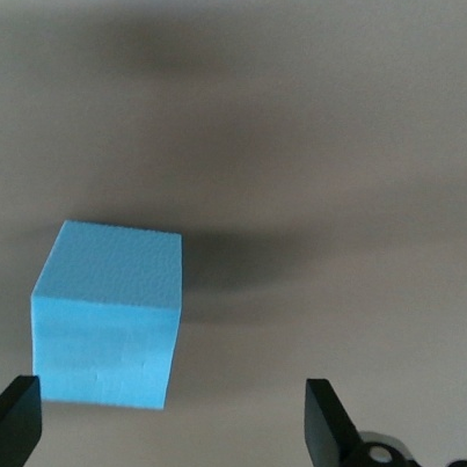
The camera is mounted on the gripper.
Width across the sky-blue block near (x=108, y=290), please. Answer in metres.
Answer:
Around 0.061 metres across.
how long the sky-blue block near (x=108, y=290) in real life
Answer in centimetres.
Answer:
I'd say 8.5 centimetres.
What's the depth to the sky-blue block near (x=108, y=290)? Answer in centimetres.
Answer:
Estimated at 19.3 centimetres.
